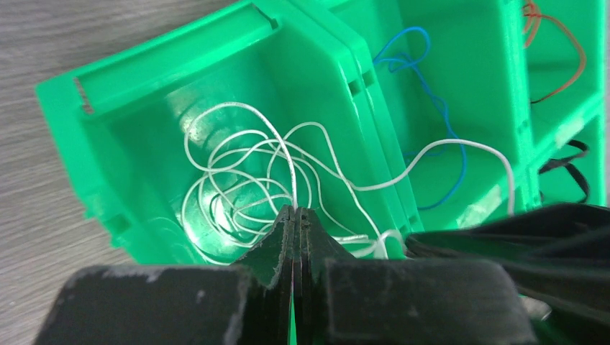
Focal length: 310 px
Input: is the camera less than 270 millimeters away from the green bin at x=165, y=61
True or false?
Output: True
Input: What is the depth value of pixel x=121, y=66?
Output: Approx. 136 millimeters
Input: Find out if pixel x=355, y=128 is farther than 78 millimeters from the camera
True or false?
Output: True
